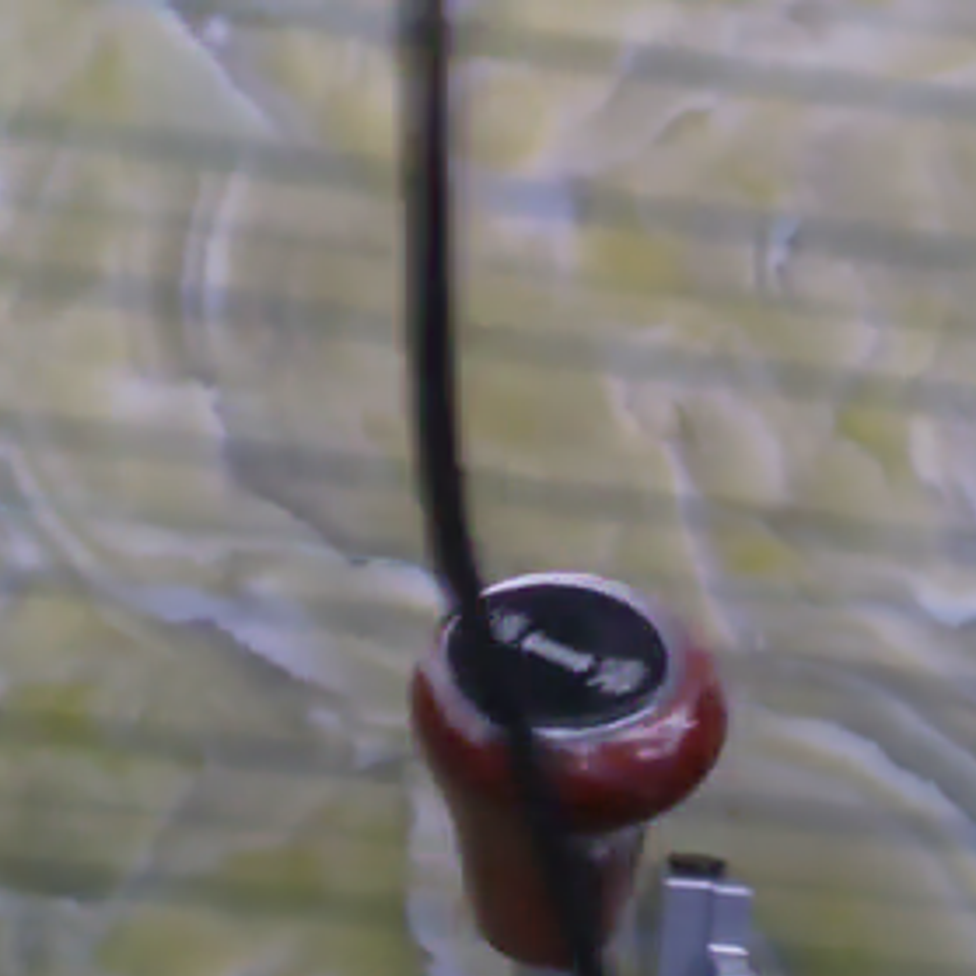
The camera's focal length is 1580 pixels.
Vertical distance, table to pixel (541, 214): 0.000 metres
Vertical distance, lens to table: 0.439 metres
